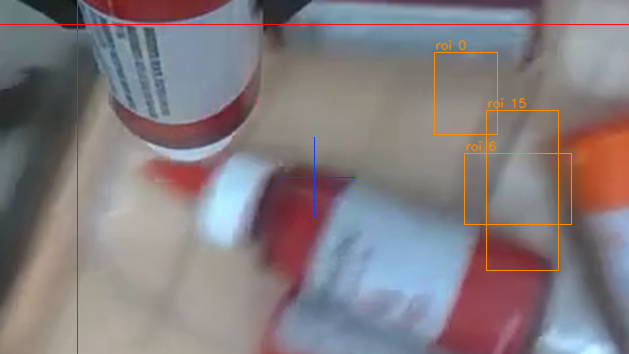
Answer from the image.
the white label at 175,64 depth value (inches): 3.6
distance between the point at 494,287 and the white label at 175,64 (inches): 4.6
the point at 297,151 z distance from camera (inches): 8.7
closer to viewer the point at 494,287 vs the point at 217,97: point at 217,97
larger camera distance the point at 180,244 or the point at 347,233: point at 180,244
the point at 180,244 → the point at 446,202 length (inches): 3.7
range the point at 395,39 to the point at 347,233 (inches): 2.2
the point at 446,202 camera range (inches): 8.3
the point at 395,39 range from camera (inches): 6.7
